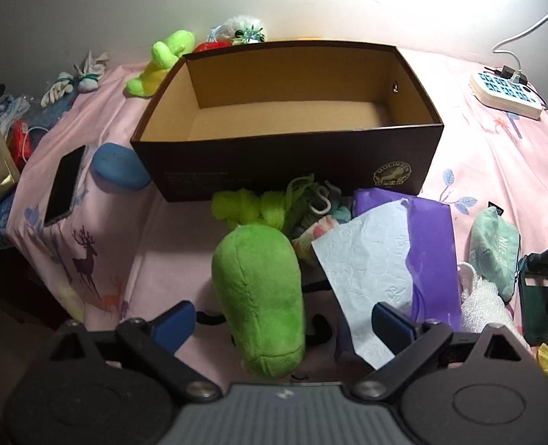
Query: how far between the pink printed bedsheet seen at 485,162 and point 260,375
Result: 40.6 cm
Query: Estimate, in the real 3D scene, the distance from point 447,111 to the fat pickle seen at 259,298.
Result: 44.2 cm
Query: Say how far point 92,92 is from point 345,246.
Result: 72.8 cm
